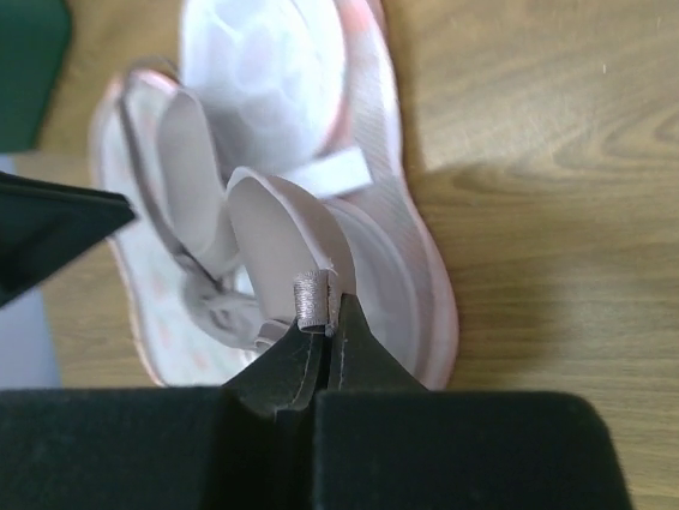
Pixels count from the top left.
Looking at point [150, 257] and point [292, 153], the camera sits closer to point [292, 153].
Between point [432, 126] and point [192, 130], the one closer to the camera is point [432, 126].
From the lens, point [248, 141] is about 31.9 cm away.
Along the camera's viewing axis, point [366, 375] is 8.5 cm out.
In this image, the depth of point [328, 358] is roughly 9.7 cm.
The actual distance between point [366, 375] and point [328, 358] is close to 1.5 cm.
